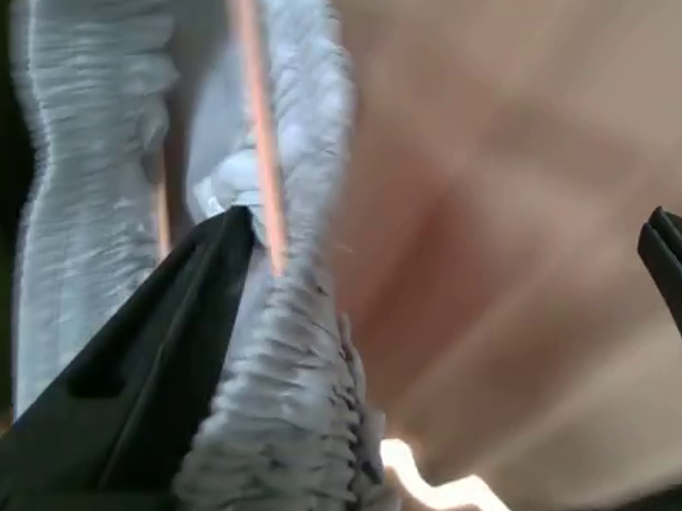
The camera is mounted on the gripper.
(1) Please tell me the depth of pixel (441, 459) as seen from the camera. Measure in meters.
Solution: Depth: 1.079 m.
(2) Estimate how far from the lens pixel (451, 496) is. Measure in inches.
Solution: Somewhere near 41.1 in.
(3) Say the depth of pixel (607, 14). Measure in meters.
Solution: Looks like 0.340 m.
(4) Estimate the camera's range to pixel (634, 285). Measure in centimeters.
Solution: The camera is 54.9 cm from pixel (634, 285).
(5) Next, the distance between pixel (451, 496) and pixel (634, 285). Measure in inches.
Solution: Best guess: 26.3 in.
